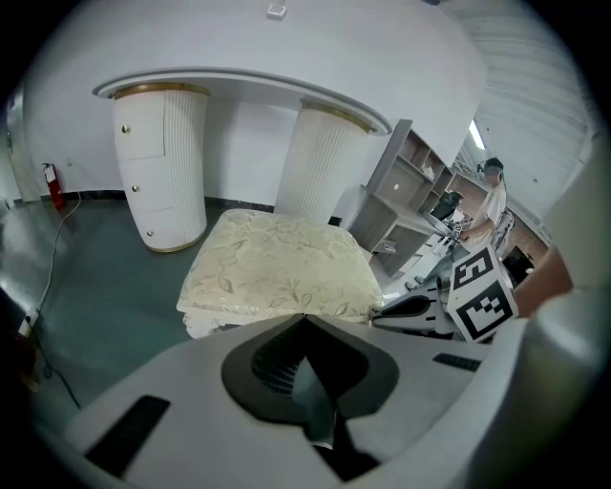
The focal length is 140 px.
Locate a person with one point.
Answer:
[492, 196]

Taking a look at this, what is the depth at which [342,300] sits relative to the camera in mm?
214

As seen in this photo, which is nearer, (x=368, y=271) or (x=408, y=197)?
(x=368, y=271)

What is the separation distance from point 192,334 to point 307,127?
640 millimetres

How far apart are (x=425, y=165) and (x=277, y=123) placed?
1.300 meters

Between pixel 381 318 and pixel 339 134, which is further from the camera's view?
pixel 339 134

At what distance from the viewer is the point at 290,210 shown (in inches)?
23.90

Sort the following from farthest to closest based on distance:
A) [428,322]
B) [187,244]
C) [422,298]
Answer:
1. [187,244]
2. [422,298]
3. [428,322]

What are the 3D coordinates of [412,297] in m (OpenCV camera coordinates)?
(0.172, 0.085, 0.191)

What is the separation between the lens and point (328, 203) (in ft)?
1.954

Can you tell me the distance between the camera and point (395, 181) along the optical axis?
1.142 meters

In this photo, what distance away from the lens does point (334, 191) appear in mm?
561

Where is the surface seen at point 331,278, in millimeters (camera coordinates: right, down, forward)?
(46, 59, 239)

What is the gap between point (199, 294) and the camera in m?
0.160

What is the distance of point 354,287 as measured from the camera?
0.238 metres

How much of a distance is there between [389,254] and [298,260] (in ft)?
5.402

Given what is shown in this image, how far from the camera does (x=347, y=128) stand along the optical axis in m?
0.383

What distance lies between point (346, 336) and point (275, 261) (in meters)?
0.177
